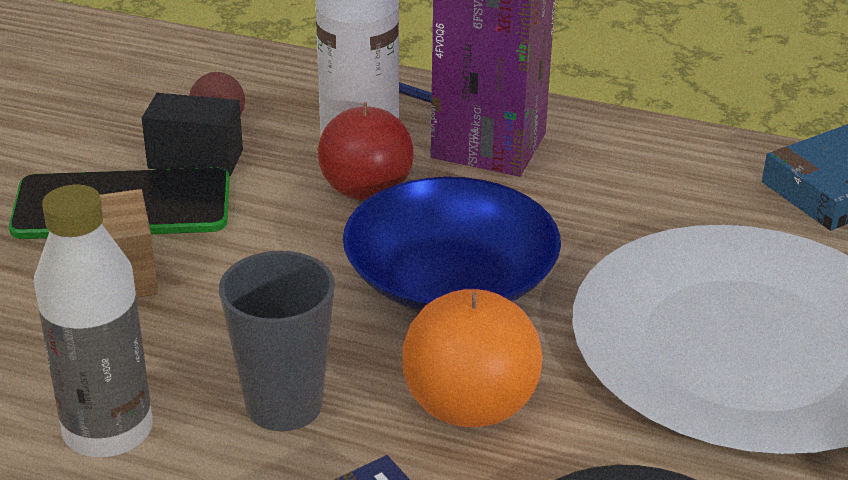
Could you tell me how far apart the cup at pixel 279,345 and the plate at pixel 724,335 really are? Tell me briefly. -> Close to 11.7 in.
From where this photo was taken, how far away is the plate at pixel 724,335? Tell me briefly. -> 36.7 in, roughly.
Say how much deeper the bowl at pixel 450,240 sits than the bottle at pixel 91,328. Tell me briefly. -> It's 8.8 in deeper.
